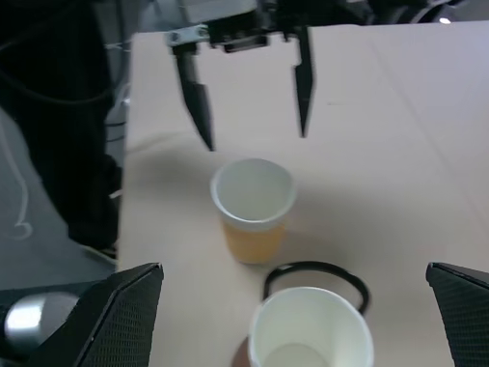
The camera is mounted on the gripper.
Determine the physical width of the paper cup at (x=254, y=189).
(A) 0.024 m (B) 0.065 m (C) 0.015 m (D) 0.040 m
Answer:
(B)
